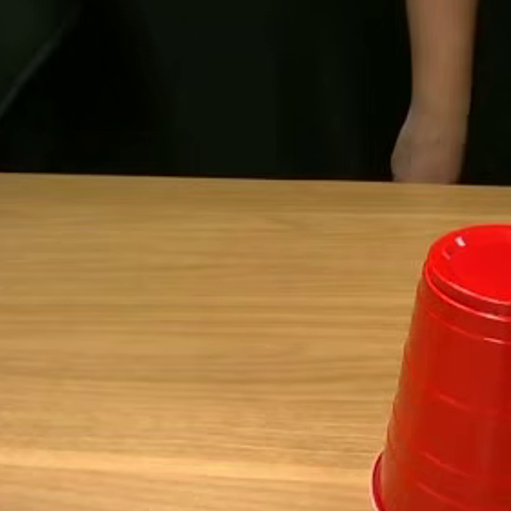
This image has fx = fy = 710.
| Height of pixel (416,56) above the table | 9 cm |
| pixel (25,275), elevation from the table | 0 cm |
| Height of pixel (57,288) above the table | 0 cm |
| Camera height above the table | 23 cm |
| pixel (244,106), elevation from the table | 5 cm |
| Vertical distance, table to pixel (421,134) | 3 cm |
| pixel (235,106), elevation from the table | 5 cm |
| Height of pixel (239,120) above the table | 4 cm |
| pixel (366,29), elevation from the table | 12 cm |
